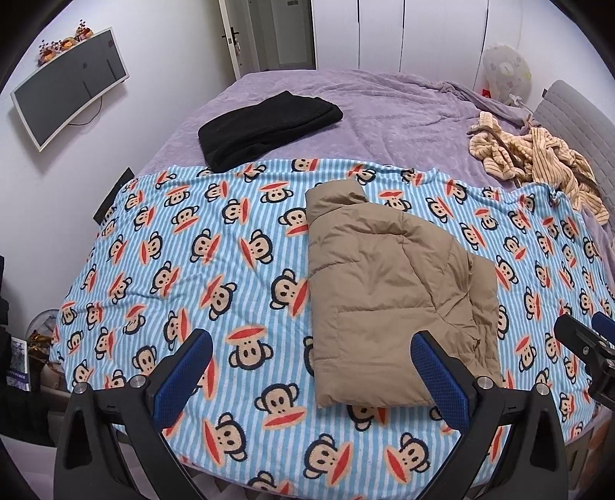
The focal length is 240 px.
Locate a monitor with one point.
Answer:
(65, 84)

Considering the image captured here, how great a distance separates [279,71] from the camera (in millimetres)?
1115

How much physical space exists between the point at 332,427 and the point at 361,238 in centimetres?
28.9

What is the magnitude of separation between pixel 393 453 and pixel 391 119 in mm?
963

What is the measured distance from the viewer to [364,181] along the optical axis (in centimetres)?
54.5

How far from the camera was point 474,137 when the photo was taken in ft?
2.054

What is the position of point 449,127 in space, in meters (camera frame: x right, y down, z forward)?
(0.588, -0.568, 0.751)

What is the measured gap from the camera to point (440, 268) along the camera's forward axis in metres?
0.300

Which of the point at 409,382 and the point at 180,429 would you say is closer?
the point at 409,382

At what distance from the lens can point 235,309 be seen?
1.312 feet

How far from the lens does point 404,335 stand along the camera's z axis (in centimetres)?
26.6

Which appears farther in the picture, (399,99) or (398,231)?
(399,99)

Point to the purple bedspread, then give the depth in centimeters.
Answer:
[384, 115], 73.6 centimeters

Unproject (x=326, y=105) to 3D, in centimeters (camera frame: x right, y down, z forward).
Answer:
(5.7, -53.3, 67.4)

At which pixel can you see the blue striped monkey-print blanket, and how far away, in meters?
[200, 261], 0.456 meters

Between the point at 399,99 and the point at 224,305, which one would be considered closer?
the point at 224,305

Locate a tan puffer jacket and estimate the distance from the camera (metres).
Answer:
[388, 300], 0.290 metres

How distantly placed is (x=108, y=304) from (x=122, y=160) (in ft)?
4.009

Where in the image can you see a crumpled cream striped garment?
(538, 161)

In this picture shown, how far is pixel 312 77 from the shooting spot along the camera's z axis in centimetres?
100.9

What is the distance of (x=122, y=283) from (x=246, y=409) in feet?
1.329

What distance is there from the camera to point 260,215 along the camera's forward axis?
497 mm

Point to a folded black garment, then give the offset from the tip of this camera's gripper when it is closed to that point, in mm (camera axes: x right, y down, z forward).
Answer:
(265,127), offset (-132, -444, 492)
